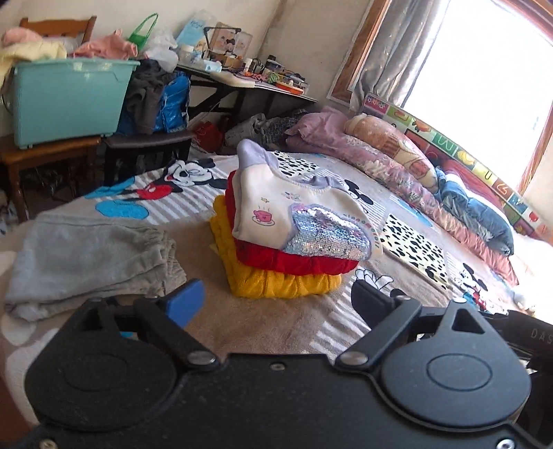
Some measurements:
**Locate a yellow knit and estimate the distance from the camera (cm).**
(280, 286), 36.2 cm

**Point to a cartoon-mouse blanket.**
(276, 327)

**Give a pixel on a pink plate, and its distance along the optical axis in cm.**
No pink plate visible

